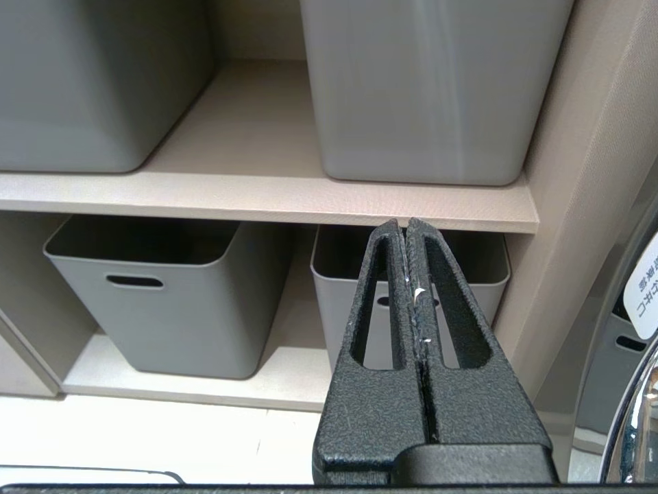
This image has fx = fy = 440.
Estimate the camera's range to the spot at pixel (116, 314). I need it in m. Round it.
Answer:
0.70
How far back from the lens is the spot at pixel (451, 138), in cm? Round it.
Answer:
46
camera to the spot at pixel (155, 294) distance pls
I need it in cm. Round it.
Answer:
64
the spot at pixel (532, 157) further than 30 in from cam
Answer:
No
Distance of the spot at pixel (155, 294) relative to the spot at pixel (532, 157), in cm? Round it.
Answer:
52
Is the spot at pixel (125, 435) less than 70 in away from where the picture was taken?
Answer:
Yes
